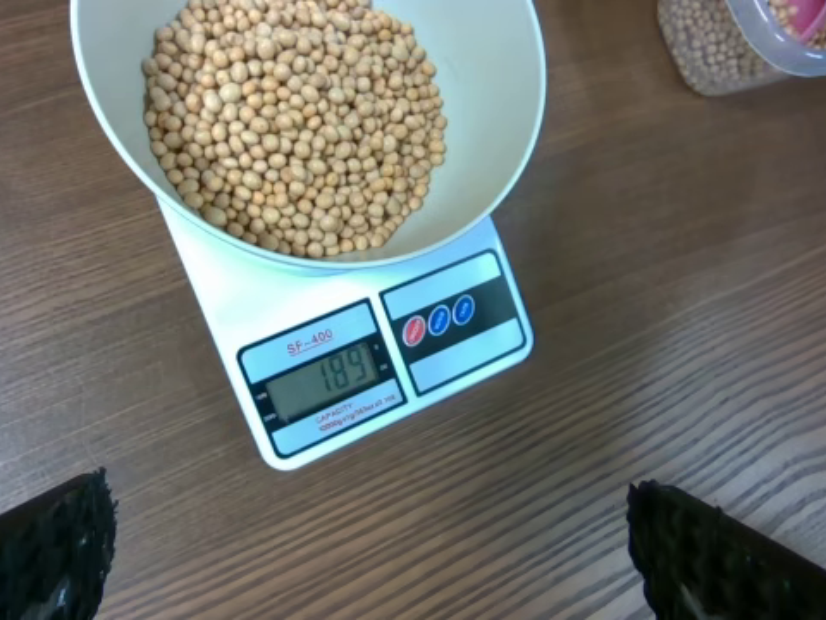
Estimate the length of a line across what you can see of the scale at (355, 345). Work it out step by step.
True span: about 14.9 cm
Opposite edges: (215, 341), (494, 230)
Span in pixels = sqrt((494 - 215)^2 + (341 - 230)^2) = 300 px
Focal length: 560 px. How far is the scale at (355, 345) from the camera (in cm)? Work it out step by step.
Depth = focal length * true span / span in pixels = 560 * 14.9 / 300 = 27.8 cm
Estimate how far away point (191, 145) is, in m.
0.22
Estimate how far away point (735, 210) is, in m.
0.36
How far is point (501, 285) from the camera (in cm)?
29.3
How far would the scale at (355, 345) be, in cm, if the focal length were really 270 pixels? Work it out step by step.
Depth = focal length * true span / span in pixels = 270 * 14.9 / 300 = 13.4 cm
